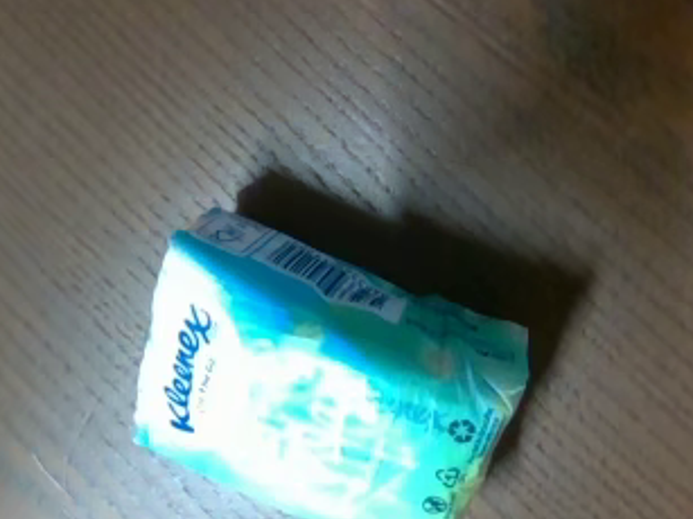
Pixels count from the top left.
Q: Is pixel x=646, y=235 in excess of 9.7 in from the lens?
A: No.
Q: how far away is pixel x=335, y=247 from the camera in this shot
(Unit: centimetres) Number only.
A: 16.3
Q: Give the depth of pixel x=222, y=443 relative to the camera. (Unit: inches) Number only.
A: 5.8
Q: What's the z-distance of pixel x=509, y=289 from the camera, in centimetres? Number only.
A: 15.4
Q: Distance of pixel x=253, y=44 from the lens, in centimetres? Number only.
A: 15.6
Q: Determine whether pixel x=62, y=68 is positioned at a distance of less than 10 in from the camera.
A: Yes.
